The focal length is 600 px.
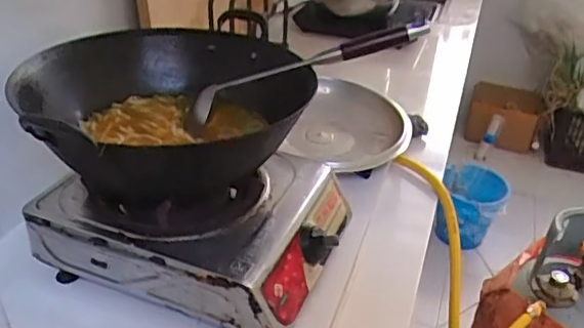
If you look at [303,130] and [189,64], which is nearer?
[189,64]

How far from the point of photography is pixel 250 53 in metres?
0.858

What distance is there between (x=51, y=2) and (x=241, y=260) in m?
0.698

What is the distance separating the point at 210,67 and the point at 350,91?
1.158ft

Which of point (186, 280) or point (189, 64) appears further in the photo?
point (189, 64)

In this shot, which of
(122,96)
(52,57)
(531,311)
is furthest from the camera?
(531,311)

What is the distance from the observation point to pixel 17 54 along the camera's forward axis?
746 mm

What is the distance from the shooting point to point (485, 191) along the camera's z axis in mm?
2272

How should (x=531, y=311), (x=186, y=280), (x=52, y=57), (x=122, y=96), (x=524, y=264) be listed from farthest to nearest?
1. (x=524, y=264)
2. (x=531, y=311)
3. (x=122, y=96)
4. (x=52, y=57)
5. (x=186, y=280)

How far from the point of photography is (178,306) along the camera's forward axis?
73.3 centimetres

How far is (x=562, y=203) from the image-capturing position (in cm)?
259.3

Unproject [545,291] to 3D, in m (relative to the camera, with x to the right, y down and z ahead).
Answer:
(0.486, 0.244, 1.142)

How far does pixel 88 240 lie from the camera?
74.2 centimetres

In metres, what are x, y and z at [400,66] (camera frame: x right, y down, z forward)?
(0.262, -0.237, 1.445)

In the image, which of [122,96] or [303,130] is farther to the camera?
[303,130]

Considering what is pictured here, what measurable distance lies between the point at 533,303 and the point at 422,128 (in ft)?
1.327

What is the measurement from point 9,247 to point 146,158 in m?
0.320

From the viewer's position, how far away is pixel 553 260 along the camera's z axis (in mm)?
1304

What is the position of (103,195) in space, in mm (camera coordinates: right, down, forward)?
(-242, 40, 768)

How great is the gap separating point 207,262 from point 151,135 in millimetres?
205

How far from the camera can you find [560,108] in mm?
2708

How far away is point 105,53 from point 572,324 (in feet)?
3.377

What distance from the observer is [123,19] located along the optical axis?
42.91 inches
